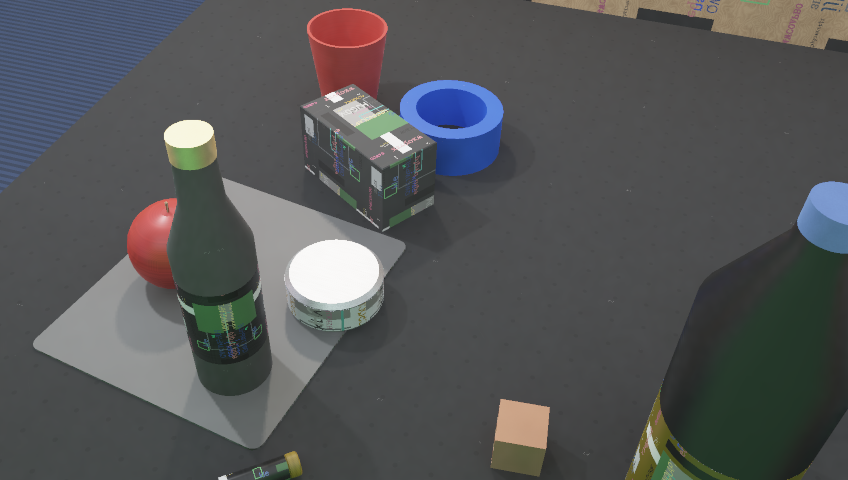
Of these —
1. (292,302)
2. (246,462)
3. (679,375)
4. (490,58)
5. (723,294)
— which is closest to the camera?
(723,294)

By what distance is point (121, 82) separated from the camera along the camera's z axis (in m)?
0.96

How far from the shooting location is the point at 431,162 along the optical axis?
2.554 ft

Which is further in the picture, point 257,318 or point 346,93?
point 346,93

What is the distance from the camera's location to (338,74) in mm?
880

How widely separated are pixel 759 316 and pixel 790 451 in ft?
0.27

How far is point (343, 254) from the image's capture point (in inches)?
27.94

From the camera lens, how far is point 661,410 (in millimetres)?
458

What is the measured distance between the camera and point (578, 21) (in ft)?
3.65

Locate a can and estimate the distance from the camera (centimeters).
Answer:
(334, 285), 68.2 centimeters

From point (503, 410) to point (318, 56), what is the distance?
461mm

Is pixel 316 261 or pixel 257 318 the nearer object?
pixel 257 318

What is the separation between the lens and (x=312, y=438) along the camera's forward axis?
0.62m

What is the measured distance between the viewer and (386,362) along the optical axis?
2.203 ft

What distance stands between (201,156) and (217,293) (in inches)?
4.20

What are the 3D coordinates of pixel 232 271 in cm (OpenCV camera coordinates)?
(-13.1, 2.1, 55.3)

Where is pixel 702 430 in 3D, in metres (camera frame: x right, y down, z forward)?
(0.145, 0.099, 0.422)

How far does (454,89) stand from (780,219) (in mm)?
365

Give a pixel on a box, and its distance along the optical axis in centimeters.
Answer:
(369, 155), 74.8 centimeters
